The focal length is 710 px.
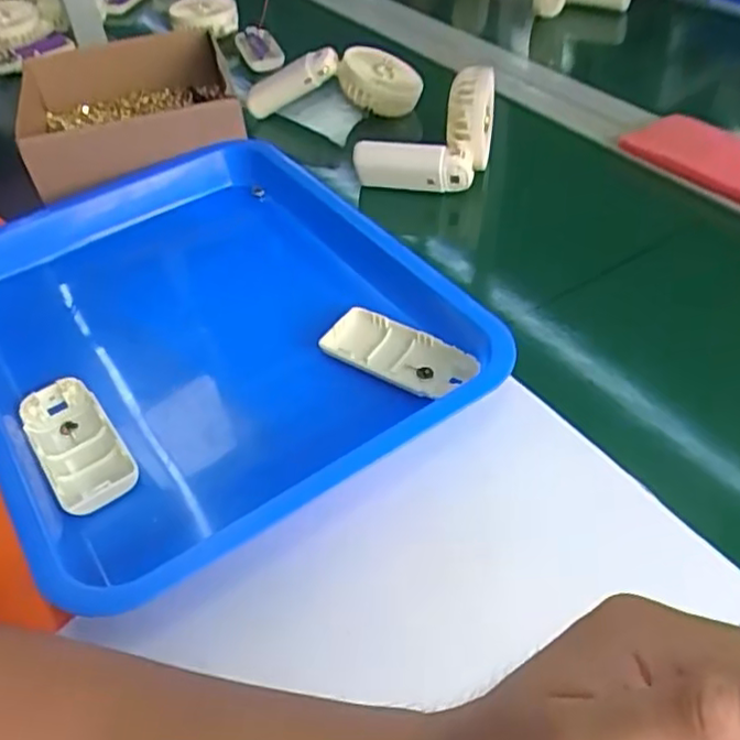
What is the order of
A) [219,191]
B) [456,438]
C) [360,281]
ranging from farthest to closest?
[219,191] → [360,281] → [456,438]

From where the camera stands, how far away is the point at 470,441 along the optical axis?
1.346ft

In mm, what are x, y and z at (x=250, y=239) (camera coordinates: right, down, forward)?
(-111, -121, 653)

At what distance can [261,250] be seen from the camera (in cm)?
65.8

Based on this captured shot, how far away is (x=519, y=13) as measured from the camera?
1.066 m

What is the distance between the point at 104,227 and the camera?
607 mm

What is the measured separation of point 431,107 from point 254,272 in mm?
265

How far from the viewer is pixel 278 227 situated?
61.2 cm

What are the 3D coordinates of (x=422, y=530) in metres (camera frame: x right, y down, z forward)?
(0.030, 0.093, 0.409)

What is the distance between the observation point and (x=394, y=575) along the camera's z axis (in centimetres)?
41.5

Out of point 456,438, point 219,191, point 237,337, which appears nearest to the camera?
point 456,438

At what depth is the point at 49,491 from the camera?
1.349ft

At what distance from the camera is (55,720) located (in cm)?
26.4

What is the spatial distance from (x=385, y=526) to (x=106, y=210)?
1.269 ft

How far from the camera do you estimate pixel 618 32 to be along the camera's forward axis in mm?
929

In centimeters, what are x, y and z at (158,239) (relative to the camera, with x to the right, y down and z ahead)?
(-21.4, -13.2, 71.2)

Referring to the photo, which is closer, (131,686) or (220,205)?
(131,686)

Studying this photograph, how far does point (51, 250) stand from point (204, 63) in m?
0.288

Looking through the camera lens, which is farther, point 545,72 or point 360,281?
point 545,72

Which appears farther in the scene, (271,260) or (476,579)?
(271,260)

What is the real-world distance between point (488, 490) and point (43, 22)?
3.127 ft

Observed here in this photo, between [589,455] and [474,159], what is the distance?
319 millimetres

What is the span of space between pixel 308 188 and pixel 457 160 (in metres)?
0.128
